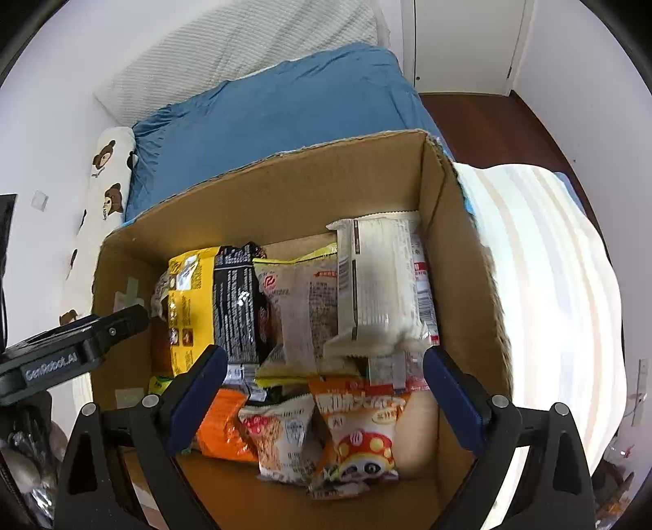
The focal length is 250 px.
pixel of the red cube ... can't see any red cube
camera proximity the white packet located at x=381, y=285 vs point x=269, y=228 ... the white packet located at x=381, y=285
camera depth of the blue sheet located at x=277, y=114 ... 75.7 cm
